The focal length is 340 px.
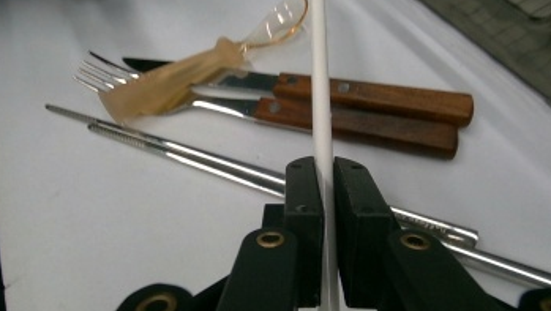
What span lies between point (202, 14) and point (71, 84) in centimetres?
9.5

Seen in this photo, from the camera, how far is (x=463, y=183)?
0.489 feet

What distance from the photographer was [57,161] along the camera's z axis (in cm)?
19.3

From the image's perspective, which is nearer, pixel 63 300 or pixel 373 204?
pixel 373 204

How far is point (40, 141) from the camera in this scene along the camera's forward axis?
202 mm

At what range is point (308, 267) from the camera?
0.07 metres

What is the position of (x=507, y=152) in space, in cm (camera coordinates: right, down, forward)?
(10.6, -0.1, 15.2)

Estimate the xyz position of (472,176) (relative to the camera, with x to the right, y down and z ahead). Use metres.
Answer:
(0.089, 0.009, 0.150)

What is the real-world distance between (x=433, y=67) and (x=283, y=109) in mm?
86

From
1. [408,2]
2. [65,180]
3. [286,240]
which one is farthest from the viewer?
[408,2]

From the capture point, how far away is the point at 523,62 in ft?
0.53

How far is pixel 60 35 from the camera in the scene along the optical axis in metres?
0.25

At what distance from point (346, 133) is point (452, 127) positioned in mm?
47

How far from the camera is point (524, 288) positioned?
12.6 centimetres

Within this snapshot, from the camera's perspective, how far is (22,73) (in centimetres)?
23.4

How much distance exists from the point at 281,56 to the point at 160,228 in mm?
117

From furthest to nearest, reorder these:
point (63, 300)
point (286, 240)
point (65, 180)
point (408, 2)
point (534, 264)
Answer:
point (408, 2) > point (65, 180) > point (63, 300) > point (534, 264) > point (286, 240)

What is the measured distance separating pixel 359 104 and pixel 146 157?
0.373ft

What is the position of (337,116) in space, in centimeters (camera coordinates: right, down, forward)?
(3.0, -1.9, 16.6)

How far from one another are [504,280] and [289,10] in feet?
0.61

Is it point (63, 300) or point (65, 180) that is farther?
point (65, 180)

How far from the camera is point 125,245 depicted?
162 millimetres

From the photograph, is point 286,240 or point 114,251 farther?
point 114,251
